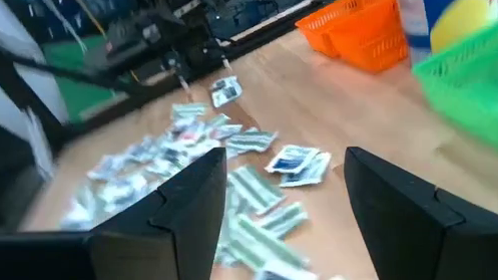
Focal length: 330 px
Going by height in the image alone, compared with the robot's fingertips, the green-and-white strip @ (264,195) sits lower.
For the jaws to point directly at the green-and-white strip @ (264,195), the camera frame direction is down.
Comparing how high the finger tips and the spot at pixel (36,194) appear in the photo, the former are higher.
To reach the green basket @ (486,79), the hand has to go right.
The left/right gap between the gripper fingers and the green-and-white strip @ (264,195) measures 0.5cm to the left.
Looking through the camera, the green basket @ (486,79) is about 35.7cm away.
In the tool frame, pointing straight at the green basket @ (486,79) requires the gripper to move down.
